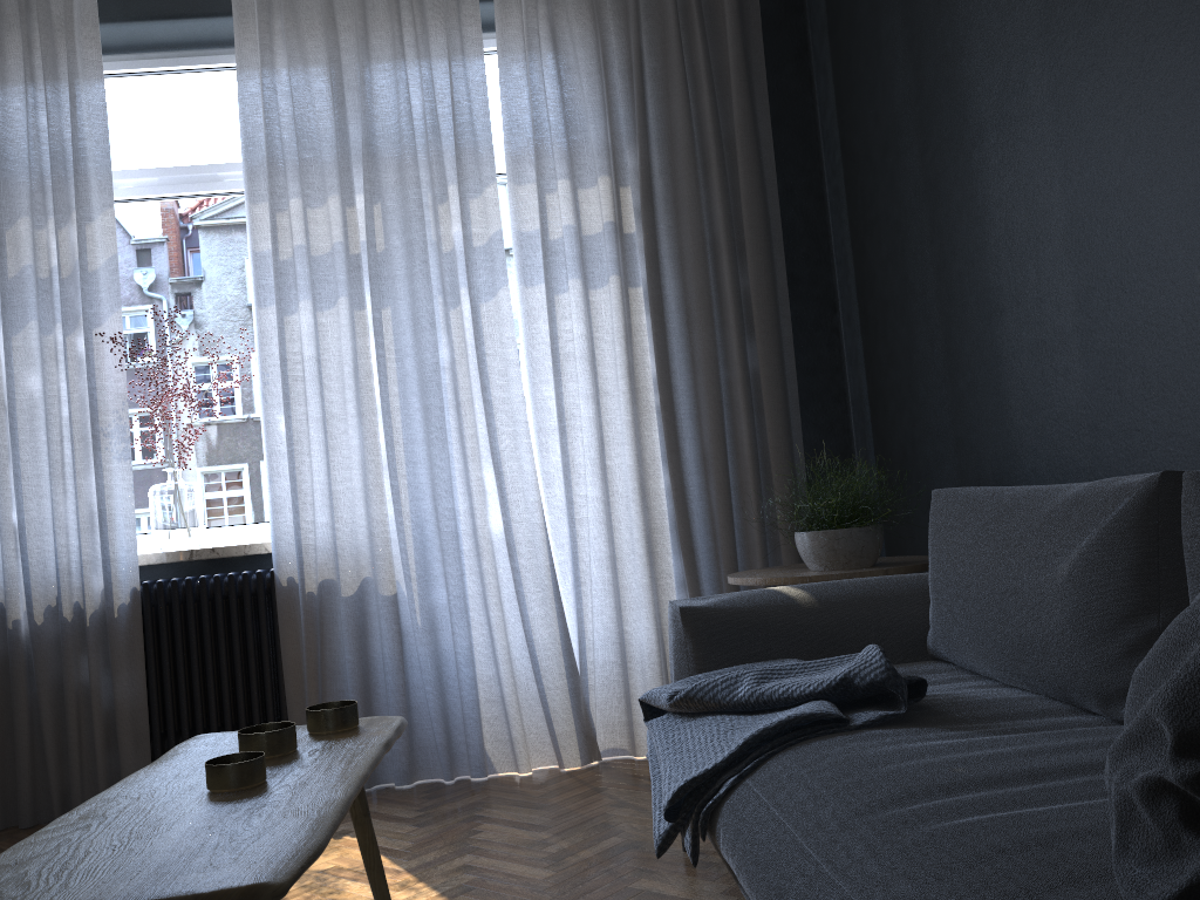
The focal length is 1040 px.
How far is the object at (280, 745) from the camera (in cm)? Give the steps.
Edges: (206, 786), (355, 701)
Real span ~ 21.5 cm
Span in the image = sqrt((355 - 206)**2 + (786 - 701)**2) = 172 px
Distance = focal length * real span / span in the image = 1040 * 21.5 / 172 = 130.0 cm
